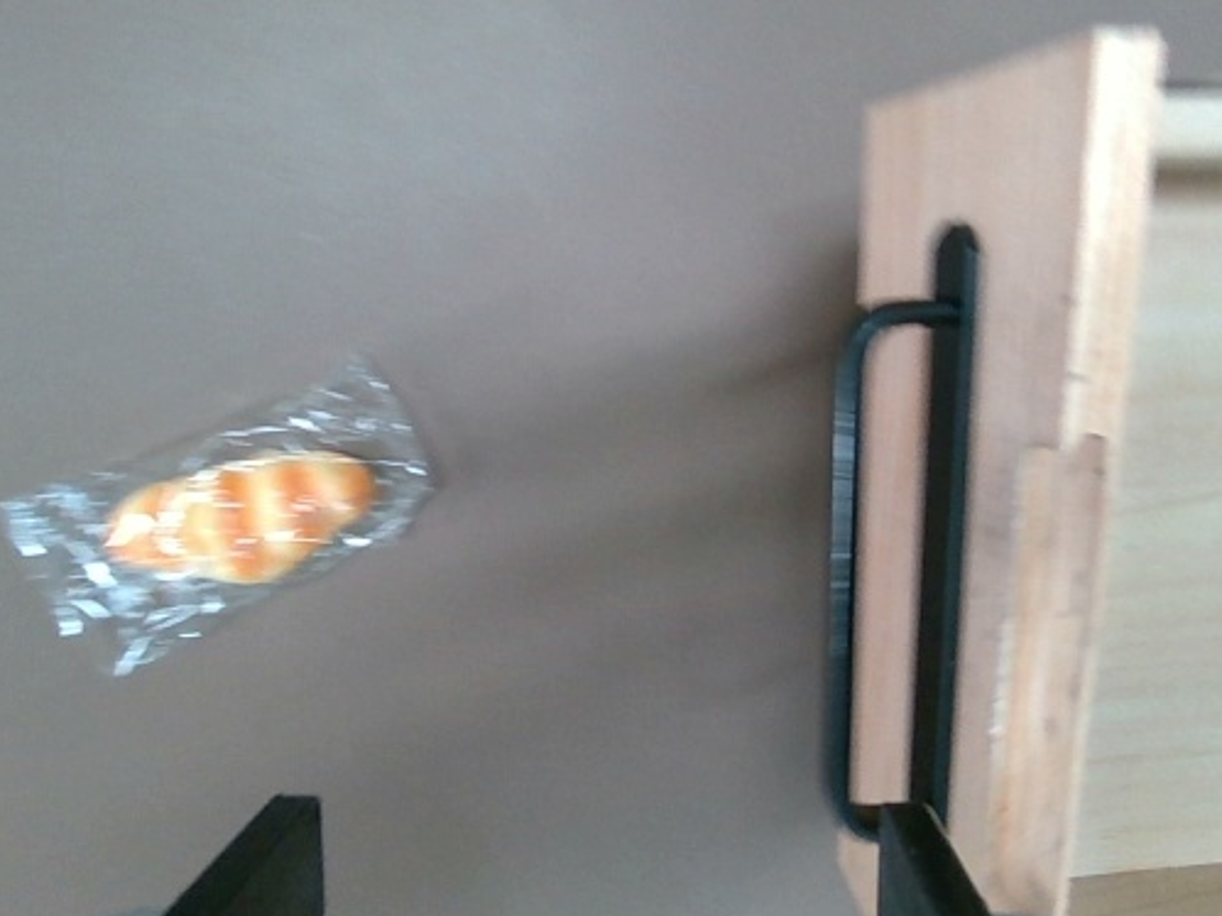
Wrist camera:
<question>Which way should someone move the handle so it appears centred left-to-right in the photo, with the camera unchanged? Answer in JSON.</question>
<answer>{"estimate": "left"}</answer>
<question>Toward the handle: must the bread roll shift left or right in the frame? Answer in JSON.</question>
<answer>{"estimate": "right"}</answer>
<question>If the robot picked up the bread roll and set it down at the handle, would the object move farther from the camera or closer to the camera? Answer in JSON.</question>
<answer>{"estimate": "closer"}</answer>
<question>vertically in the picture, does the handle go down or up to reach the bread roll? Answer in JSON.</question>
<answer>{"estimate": "down"}</answer>
